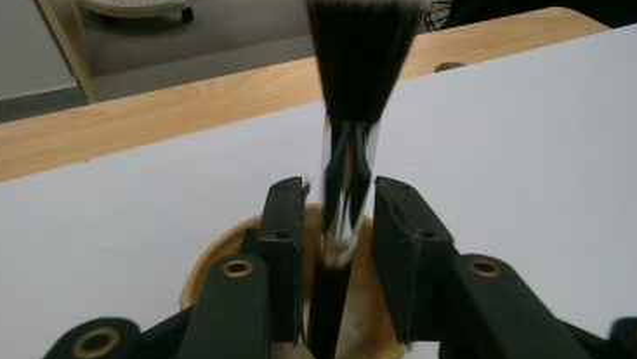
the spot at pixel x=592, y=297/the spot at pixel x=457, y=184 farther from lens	the spot at pixel x=457, y=184
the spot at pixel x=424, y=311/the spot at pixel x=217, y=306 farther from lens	the spot at pixel x=424, y=311
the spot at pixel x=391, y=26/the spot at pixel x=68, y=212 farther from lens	the spot at pixel x=68, y=212
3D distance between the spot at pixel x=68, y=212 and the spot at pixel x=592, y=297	30.8cm
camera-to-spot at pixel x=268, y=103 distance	34.0cm
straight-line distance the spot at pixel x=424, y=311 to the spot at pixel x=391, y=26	5.8cm
